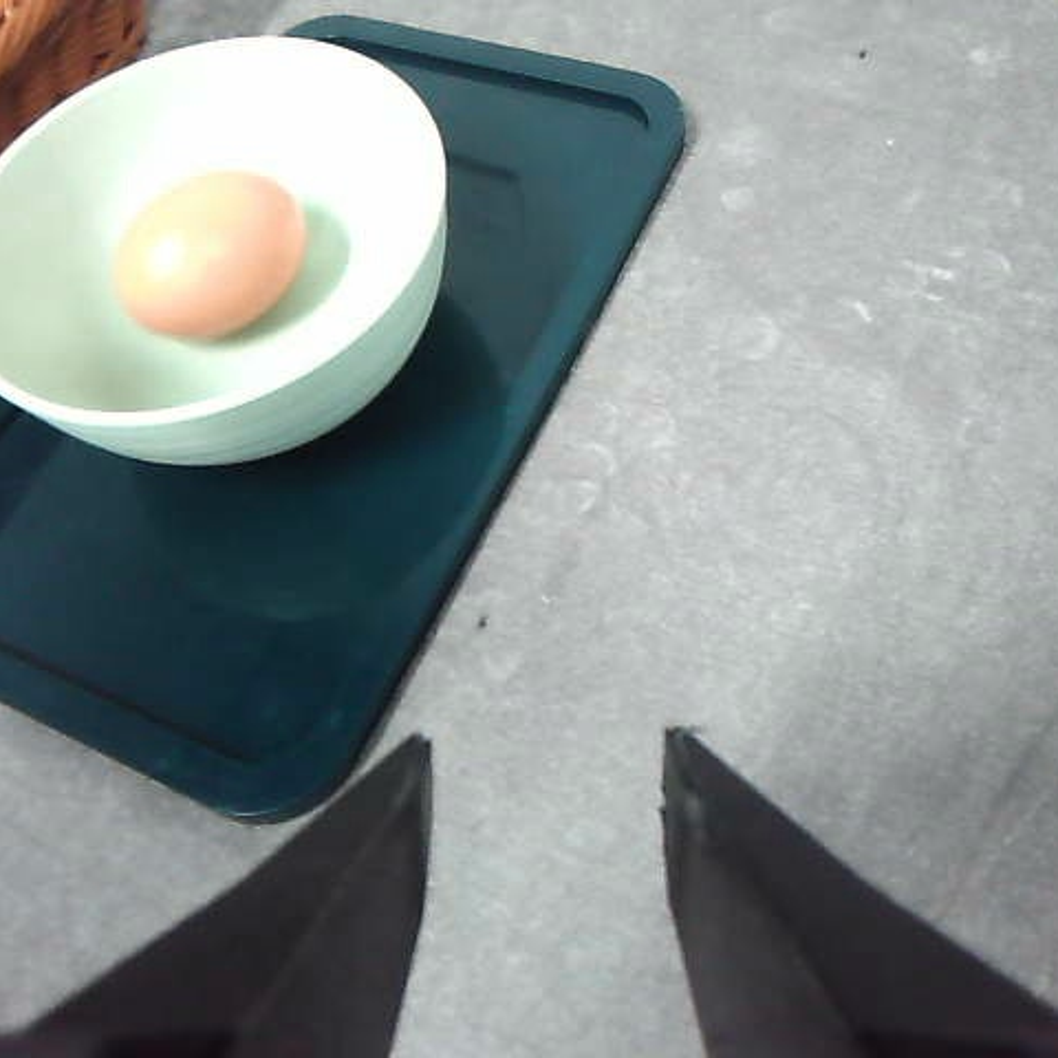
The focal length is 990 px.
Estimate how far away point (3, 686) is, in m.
0.27
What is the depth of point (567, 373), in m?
0.30
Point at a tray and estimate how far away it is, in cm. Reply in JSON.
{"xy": [219, 627], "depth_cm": 26.9}
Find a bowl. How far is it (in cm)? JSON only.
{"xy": [311, 115], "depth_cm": 29.5}
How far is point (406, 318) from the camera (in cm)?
25.0
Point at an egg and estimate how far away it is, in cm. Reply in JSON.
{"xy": [208, 254], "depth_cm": 27.9}
